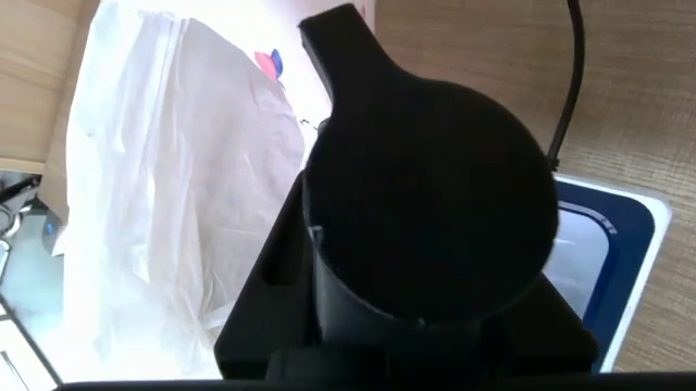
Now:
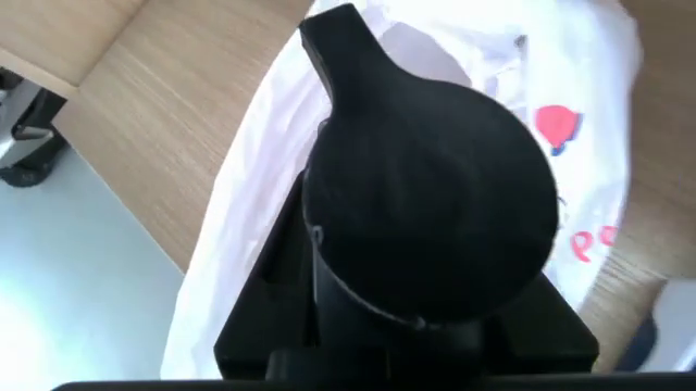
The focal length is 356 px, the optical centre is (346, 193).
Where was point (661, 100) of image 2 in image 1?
out of view
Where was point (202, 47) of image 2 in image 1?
hidden
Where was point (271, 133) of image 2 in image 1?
[95, 156]
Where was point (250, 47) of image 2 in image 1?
hidden
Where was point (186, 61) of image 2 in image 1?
hidden
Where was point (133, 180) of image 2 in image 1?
hidden
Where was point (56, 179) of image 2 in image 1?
hidden
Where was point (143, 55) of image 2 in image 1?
hidden
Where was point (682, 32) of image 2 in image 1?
out of view
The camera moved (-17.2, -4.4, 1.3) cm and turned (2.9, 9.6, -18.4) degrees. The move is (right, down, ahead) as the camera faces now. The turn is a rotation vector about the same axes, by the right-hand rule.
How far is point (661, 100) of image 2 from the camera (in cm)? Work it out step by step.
Same point in image 1: out of view, so can't triangulate
Estimated depth ≈ 26.1 cm
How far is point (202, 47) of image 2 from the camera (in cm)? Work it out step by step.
Same point in image 1: hidden, so can't triangulate
Estimated depth ≈ 41.6 cm
